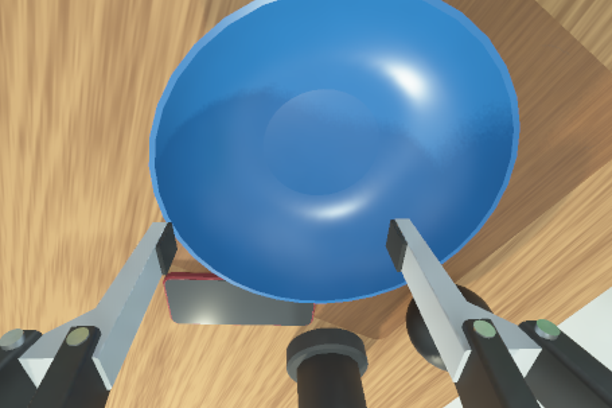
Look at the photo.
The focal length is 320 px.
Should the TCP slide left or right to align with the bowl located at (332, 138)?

right

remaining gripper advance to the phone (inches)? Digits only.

4.6

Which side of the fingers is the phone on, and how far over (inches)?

2.0 to the left

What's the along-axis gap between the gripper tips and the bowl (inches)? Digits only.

4.4

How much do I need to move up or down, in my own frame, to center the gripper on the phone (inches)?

6.8 down

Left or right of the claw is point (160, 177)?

left

